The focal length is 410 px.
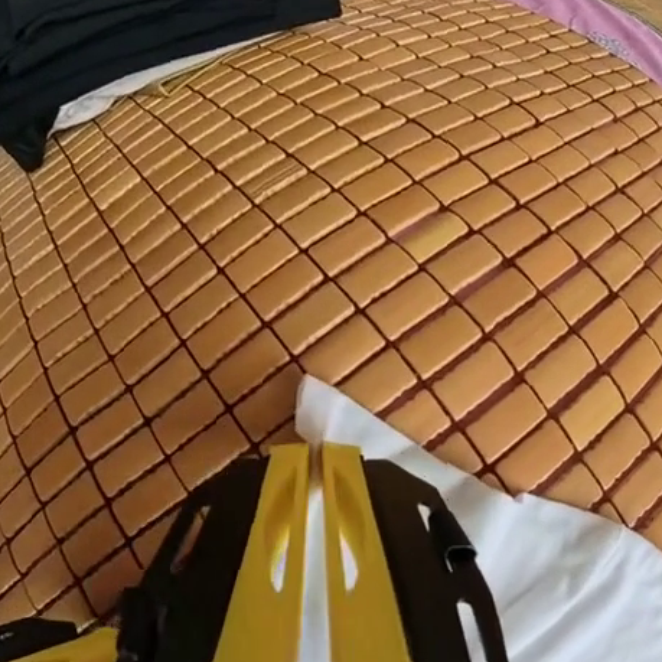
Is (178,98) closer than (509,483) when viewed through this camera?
No

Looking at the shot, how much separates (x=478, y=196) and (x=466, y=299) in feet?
0.230

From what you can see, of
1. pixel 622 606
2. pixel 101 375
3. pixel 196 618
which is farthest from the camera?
pixel 101 375

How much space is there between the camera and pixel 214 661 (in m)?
0.048

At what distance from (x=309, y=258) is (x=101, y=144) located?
0.231 m

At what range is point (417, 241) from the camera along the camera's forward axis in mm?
216

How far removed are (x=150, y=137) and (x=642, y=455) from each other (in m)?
0.378

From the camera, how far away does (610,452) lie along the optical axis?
16.2 centimetres

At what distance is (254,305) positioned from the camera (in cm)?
21.0

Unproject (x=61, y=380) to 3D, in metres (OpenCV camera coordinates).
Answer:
(-0.160, 0.020, 0.210)

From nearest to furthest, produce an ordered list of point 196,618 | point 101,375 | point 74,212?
point 196,618 < point 101,375 < point 74,212

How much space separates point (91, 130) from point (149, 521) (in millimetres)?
338

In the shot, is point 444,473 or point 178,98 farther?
point 178,98

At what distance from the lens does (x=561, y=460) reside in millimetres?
162

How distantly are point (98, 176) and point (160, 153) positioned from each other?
5.4cm

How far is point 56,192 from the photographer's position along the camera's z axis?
287 mm

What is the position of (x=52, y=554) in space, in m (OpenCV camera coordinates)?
(-0.155, 0.112, 0.166)

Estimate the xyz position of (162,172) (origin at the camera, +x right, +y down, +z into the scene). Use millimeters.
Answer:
(-114, -116, 269)

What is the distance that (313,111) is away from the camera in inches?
10.82

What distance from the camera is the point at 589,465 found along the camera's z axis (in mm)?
160

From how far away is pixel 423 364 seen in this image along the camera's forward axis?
0.187 metres

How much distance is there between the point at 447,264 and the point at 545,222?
0.069 m

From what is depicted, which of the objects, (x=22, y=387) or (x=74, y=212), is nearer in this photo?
(x=22, y=387)
